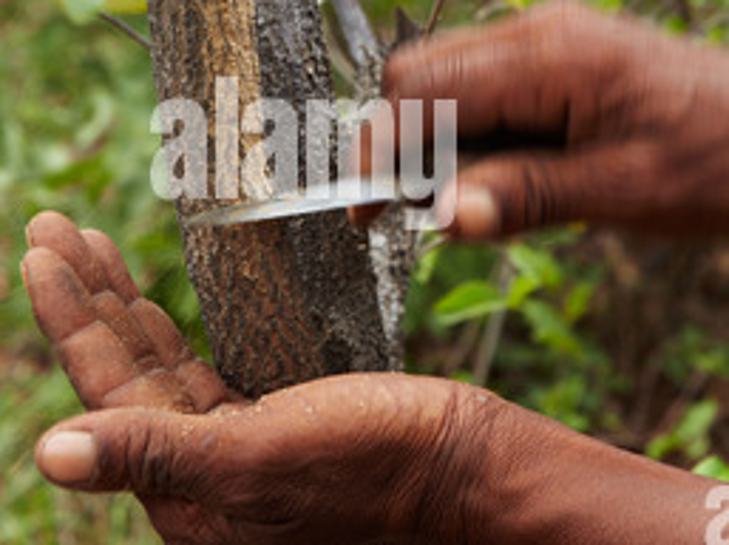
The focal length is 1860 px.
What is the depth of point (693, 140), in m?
0.715
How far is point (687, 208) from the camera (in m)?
0.719
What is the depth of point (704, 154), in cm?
71.6
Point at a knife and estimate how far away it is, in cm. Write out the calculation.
Pixel: (302, 202)
Opposite edges: (188, 219), (395, 188)
Span in pixels = √((395 - 188)² + (219 - 188)²) = 209 px
Actual span ≈ 8.5 cm
Depth = focal length · actual span / span in pixels = 1860 · 8.5 / 209 = 75.6 cm
